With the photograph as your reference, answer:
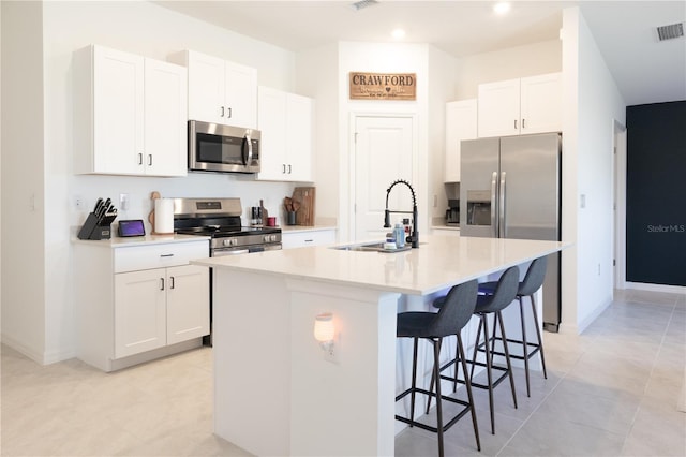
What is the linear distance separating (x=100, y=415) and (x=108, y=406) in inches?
5.0

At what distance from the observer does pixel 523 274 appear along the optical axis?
3641mm

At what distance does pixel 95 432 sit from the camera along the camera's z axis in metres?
2.45

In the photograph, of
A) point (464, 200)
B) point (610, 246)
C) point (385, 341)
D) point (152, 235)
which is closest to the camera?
point (385, 341)

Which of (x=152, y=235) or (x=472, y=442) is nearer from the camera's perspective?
(x=472, y=442)

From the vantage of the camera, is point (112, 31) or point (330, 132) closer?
point (112, 31)

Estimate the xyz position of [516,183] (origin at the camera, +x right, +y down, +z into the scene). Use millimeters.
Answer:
(1609, -413, 4461)

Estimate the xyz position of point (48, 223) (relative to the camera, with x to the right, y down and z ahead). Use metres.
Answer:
(-2.13, -0.03, 3.47)

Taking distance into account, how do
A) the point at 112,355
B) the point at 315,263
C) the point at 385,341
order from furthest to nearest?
the point at 112,355 > the point at 315,263 > the point at 385,341

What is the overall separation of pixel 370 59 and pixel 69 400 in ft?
13.3

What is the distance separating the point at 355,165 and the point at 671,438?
357 cm

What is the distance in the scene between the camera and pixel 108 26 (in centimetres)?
376

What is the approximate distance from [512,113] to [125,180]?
3.62 meters

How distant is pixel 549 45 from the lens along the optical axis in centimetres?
502

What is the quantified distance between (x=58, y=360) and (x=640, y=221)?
714 centimetres

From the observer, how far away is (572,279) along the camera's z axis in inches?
168

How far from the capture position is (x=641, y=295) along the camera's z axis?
6254 mm

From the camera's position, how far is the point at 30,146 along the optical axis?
359 centimetres

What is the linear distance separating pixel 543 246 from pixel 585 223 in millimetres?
1784

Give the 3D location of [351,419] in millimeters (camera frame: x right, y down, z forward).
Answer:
(31, 730, 1832)

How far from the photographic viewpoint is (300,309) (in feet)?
6.51

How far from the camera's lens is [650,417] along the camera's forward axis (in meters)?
2.65

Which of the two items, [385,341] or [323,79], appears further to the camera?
[323,79]
